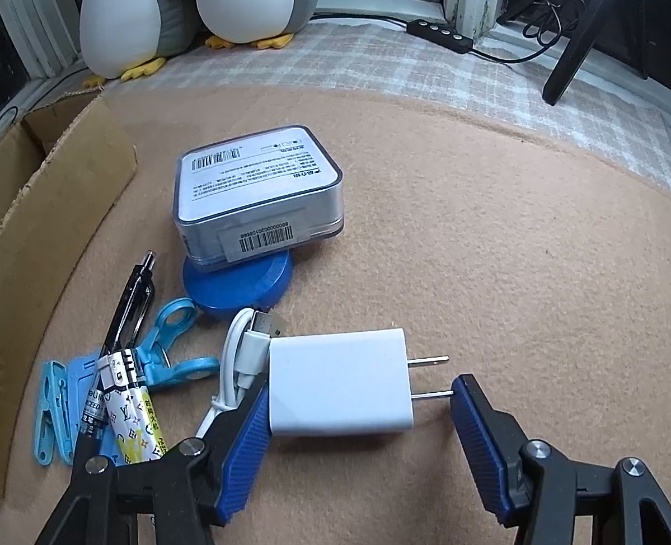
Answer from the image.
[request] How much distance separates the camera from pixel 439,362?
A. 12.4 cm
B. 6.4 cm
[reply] A
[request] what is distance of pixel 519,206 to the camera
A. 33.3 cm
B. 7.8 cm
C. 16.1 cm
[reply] C
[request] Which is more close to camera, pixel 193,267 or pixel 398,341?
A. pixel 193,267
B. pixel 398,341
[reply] B
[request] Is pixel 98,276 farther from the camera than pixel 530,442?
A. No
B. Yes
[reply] B
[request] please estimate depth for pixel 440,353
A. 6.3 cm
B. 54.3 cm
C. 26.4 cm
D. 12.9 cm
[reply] D
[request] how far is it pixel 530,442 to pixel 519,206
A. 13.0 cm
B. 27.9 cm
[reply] A
